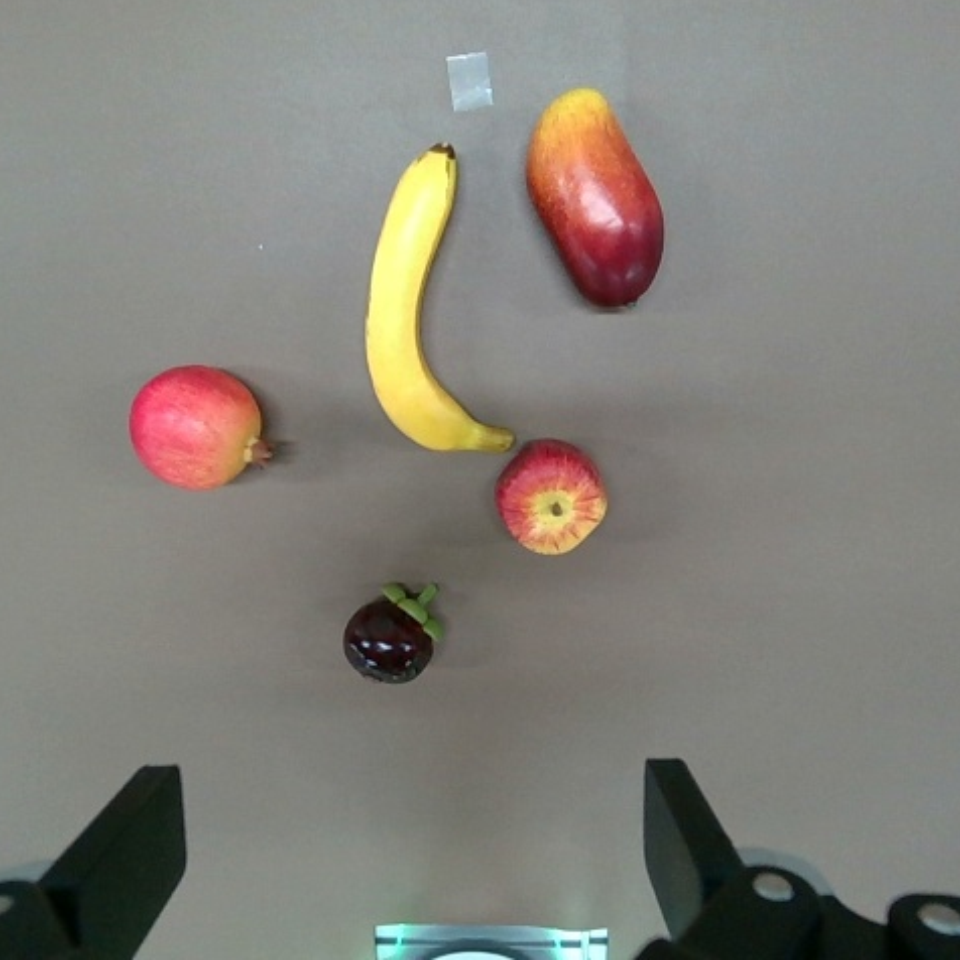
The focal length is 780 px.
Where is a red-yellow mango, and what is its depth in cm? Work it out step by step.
Pixel: (593, 198)
Edges: (546, 107), (643, 293)
Span in pixels = sqrt((643 - 546)^2 + (293 - 107)^2) = 210 px
True span ≈ 11.6 cm
Distance from the camera = focal length * true span / span in pixels = 780 * 11.6 / 210 = 43.1 cm
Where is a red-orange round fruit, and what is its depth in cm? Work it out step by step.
Pixel: (196, 426)
Edges: (138, 456), (255, 398)
Span in pixels = sqrt((255 - 138)^2 + (456 - 398)^2) = 131 px
True span ≈ 7.8 cm
Distance from the camera = focal length * true span / span in pixels = 780 * 7.8 / 131 = 46.4 cm
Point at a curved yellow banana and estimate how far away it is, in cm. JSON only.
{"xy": [408, 317], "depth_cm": 46.8}
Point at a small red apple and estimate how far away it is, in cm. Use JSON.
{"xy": [551, 499], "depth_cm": 47.1}
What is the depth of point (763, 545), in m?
0.54
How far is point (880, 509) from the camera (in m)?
0.53
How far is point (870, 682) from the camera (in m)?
0.57
